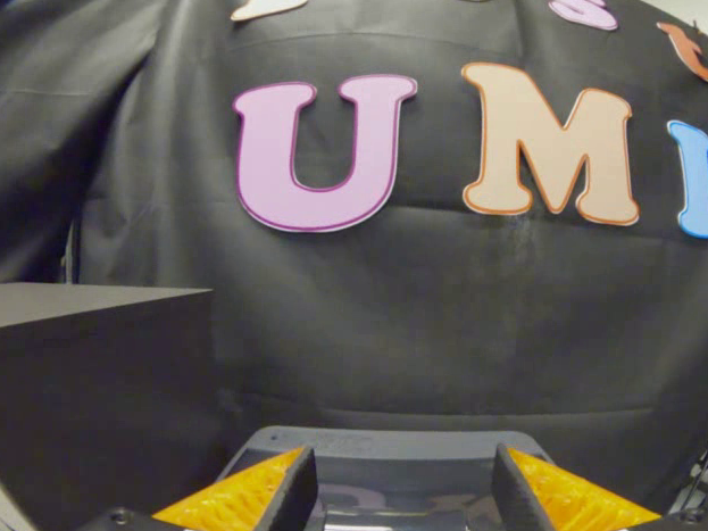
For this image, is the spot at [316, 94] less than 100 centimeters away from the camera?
yes

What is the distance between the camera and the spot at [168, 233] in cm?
I'd say 59.4 centimeters.

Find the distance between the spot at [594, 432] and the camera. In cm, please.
The depth is 50.2 centimeters.

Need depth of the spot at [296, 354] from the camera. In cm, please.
About 56.5 centimeters from the camera.

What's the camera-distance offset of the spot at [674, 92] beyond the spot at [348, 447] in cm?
Something like 12.8 centimeters.

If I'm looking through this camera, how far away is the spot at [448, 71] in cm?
54.9 centimeters from the camera.

